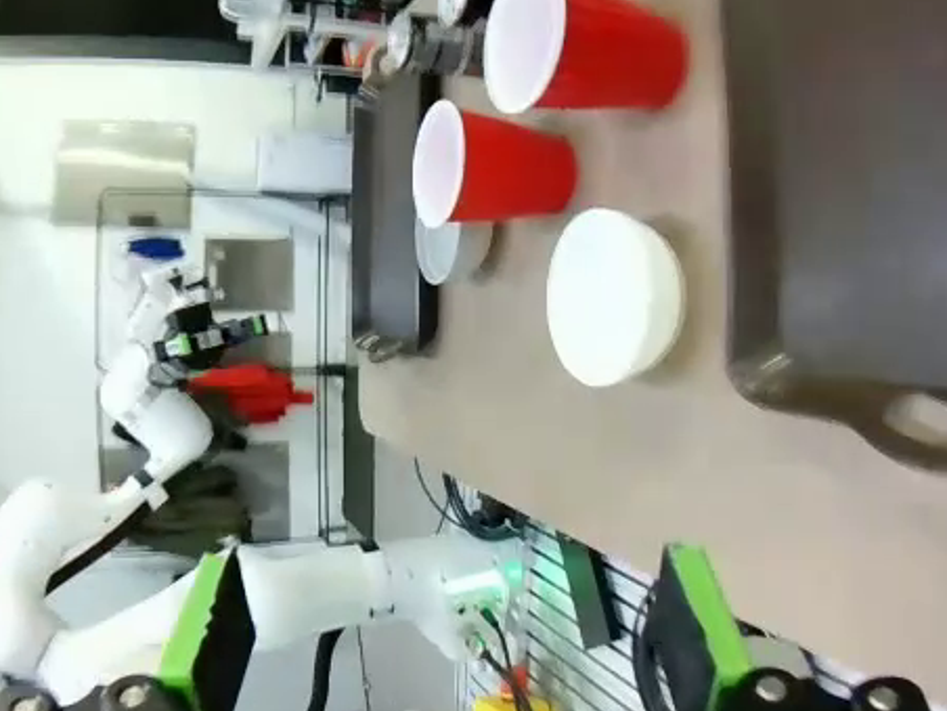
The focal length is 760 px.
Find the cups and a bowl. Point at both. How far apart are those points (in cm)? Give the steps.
Cups: pixel (587, 45), depth ≈ 40.1 cm
Bowl: pixel (614, 300), depth ≈ 45.1 cm
Difference in the image plane ≈ 14.4 cm
Depth difference = 45.1 - 40.1 = 5.0 cm
Straight-line distance = √(difference in the image plane² + depth difference²) = √(14.4² + 5.0²) = 15.2 cm
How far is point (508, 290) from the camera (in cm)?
69.2
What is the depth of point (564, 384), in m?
0.601
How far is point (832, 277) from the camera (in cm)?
34.3
